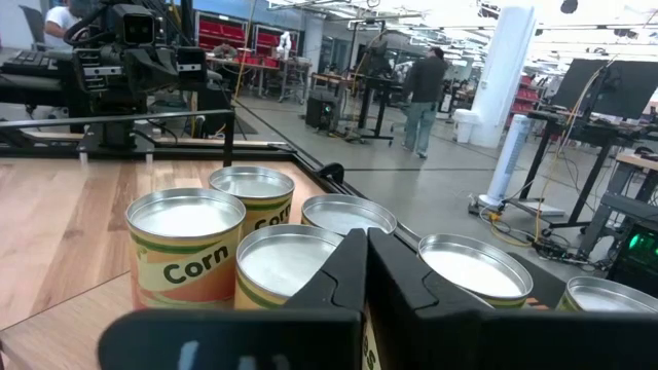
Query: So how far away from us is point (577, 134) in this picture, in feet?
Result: 9.6 ft
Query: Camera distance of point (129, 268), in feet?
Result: 1.2 ft
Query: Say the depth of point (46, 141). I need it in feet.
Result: 2.1 ft
